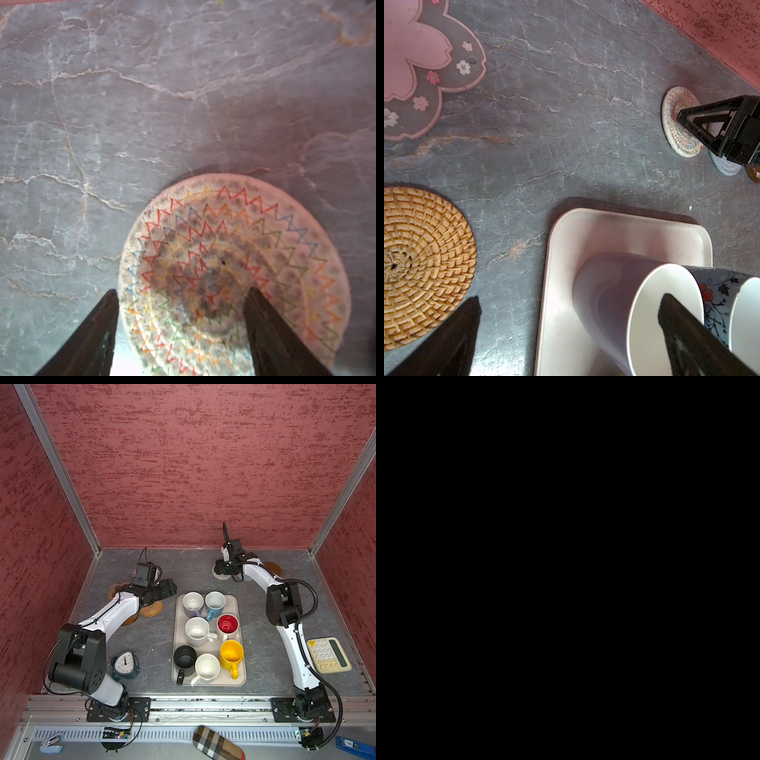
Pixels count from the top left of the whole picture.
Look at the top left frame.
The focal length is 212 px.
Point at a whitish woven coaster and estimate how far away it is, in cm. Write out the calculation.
Pixel: (233, 240)
Endpoints: (119, 274), (346, 274)
Size in the image = 346 - 119 = 227 px
True size ≈ 10.6 cm
Depth = focal length * true size / size in the image = 212 * 10.6 / 227 = 9.9 cm
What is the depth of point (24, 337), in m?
0.135
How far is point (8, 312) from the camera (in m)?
0.141
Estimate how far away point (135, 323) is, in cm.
10.8
